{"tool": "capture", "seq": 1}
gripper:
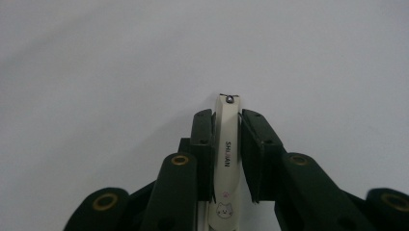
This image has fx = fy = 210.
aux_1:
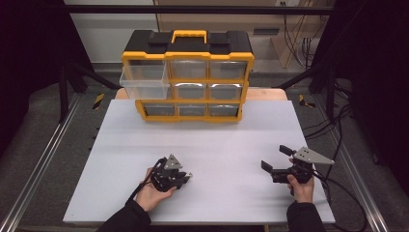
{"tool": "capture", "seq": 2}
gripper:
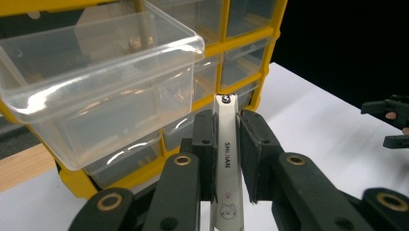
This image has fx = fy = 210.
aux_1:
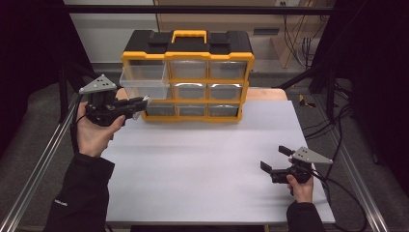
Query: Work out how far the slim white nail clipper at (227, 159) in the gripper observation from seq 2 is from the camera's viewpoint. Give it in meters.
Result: 0.089
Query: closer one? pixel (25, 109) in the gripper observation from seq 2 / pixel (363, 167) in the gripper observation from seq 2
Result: pixel (25, 109) in the gripper observation from seq 2
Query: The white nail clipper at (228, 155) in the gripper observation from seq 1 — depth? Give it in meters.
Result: 0.083
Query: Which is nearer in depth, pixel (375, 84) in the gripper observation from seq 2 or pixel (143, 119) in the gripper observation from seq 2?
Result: pixel (143, 119) in the gripper observation from seq 2
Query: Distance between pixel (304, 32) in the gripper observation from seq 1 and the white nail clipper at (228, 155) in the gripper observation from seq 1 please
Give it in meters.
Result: 0.117
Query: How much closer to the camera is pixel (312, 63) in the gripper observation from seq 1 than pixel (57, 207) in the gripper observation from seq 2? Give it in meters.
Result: 0.201
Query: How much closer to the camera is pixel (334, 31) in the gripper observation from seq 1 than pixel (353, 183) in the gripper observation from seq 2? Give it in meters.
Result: 0.250
